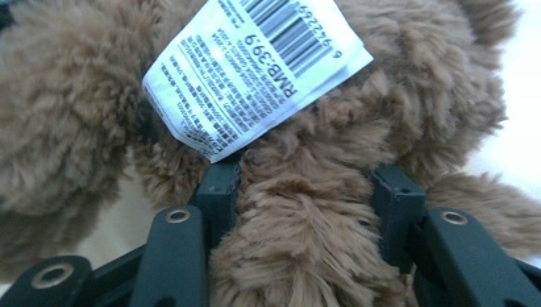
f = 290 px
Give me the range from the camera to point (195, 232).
Approximately 6.1 centimetres.
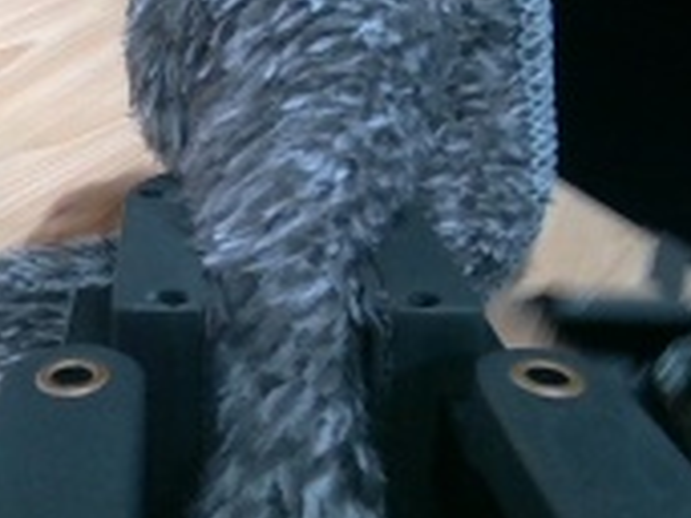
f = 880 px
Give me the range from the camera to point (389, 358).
Approximately 8.6 centimetres.
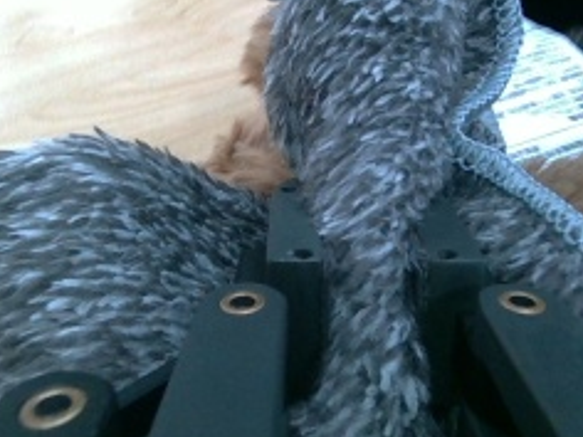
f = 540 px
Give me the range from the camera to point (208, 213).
Approximately 12.2 centimetres.
